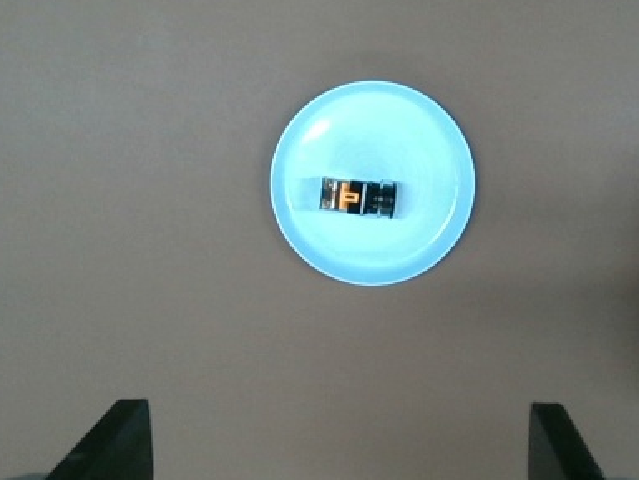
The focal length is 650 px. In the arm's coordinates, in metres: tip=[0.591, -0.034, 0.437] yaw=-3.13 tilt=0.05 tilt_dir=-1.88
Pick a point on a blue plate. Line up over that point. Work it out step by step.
Blue plate: pixel (362, 130)
Spot straight below the gripper: (363, 242)
Offset right in the picture ~ 0.001 m
Offset up in the picture ~ 0.104 m
Picture right, in the arm's axes = (cos(yaw), sin(yaw)) = (cos(-3.13), sin(-3.13)) = (-1.000, -0.012)
Picture up, in the arm's axes = (-sin(yaw), cos(yaw)) = (0.012, -1.000)
Move = offset right * picture right + offset up * picture up = 0.001 * (-1.000, -0.012) + 0.104 * (0.012, -1.000) = (0.000, -0.104) m
Goal = tip + move = (0.591, -0.034) + (0.000, -0.104) = (0.591, -0.138) m
Distance to move = sqrt(0.000**2 + (-0.104)**2) = 0.104 m
Lined up to begin with (within 0.02 m)? 0.104 >= 0.02, so no
